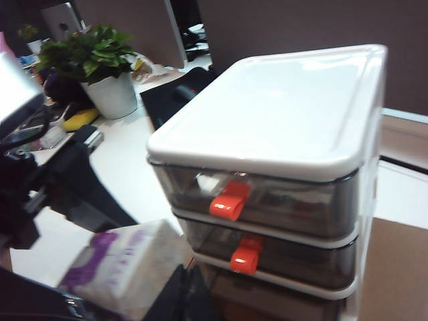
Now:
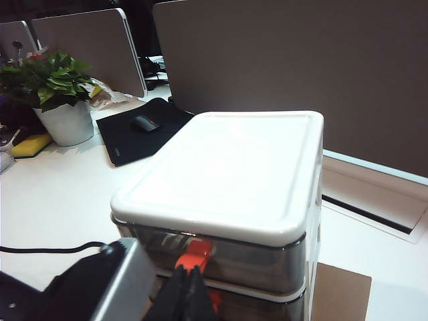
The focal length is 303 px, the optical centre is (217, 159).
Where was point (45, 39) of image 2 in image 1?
[88, 17]
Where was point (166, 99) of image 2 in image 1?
[207, 68]
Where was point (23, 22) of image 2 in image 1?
[68, 4]
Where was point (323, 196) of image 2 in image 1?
[381, 156]
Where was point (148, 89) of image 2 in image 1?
[188, 60]
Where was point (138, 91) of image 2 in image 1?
[178, 62]
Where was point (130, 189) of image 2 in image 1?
[167, 131]
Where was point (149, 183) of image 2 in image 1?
[186, 124]
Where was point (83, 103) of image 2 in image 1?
[126, 76]
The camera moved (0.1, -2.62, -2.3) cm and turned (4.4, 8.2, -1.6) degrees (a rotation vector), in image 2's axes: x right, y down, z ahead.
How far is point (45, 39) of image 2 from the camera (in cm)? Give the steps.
Match in image 1: (88, 17)
Lens distortion: small
Without the rotation = (88, 17) rotated by (-4.4, -8.2, 1.6) degrees = (43, 31)
Parallax in y = 31 - 39 = -8 px, too small to triangulate
Depth by eye ≈ 169.6 cm
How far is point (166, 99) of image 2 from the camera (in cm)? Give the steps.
Match in image 1: (207, 68)
Lens distortion: small
Without the rotation = (207, 68) rotated by (-4.4, -8.2, 1.6) degrees = (166, 91)
Parallax in y = 91 - 99 = -8 px, too small to triangulate
Depth by eye ≈ 124.0 cm
